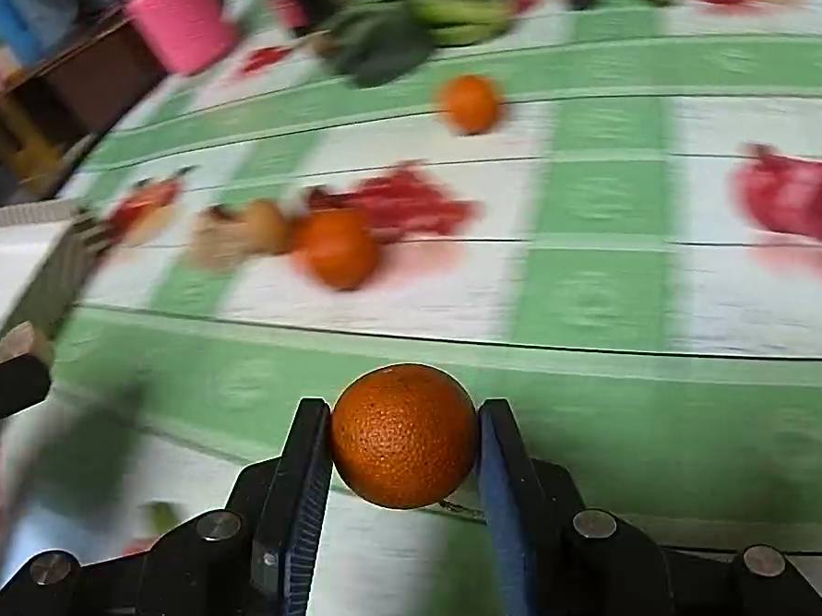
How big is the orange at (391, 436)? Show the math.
Physical size ≈ 2.9 cm
Opposite edges: (330, 436), (477, 436)
Apparent size = 477 − 330 = 147 px
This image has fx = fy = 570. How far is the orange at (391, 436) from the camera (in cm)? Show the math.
Distance = focal length × physical size / apparent size = 570 × 2.9 / 147 = 11.2 cm
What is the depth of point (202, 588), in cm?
6.4
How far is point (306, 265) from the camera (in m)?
0.225
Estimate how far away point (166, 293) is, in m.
0.284
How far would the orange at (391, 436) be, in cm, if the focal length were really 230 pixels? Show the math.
Distance = focal length × physical size / apparent size = 230 × 2.9 / 147 = 4.5 cm
